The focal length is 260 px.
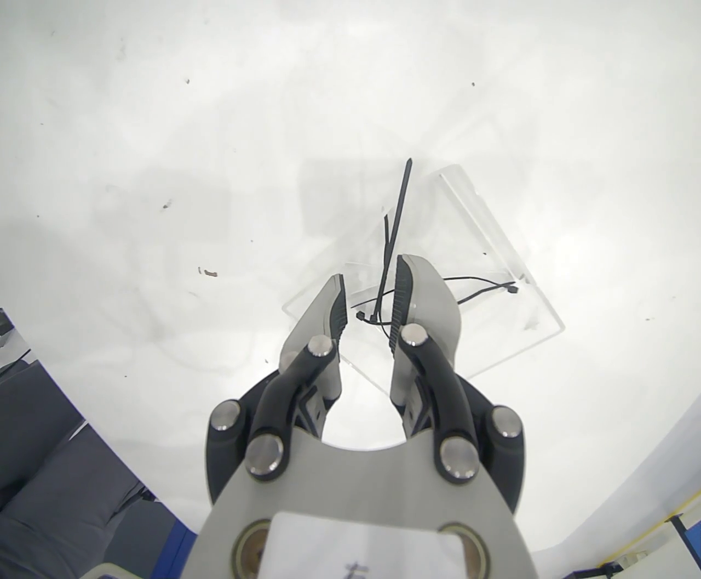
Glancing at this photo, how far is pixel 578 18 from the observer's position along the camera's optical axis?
94mm

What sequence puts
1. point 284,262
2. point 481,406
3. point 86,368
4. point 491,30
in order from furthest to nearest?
point 86,368 → point 284,262 → point 491,30 → point 481,406

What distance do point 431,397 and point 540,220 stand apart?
114 mm

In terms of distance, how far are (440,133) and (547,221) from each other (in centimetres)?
7.1

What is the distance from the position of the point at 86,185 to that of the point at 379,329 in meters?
0.190

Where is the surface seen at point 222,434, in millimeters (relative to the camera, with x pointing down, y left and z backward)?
(41, 36, -66)

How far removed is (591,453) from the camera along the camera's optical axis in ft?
0.733

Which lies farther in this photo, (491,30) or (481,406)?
(491,30)

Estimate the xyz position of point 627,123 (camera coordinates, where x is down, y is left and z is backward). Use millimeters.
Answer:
(-68, -120, -110)

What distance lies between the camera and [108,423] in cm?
24.8

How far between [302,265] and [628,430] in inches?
11.78

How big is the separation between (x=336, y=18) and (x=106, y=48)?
10.7 cm

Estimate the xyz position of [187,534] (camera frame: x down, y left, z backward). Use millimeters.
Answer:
(485, 325, -444)

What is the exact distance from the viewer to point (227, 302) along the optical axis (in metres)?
0.166

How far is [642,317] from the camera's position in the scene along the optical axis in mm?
155

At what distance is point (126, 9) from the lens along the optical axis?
9.8cm

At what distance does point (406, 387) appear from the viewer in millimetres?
83

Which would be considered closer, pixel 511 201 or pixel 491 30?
pixel 491 30

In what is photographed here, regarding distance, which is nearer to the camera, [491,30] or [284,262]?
[491,30]

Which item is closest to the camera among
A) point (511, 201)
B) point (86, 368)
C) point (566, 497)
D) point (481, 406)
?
point (481, 406)

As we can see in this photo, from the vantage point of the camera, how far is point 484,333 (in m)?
0.167

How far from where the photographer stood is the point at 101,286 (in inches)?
6.50

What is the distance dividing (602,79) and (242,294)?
207mm
